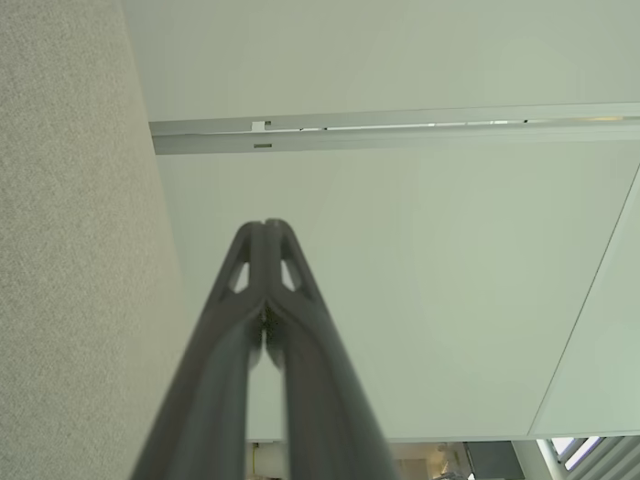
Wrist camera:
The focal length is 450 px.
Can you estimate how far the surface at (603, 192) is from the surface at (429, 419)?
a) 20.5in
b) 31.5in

b

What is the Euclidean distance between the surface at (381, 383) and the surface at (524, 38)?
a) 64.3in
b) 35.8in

b

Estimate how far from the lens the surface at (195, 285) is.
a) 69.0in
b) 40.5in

b

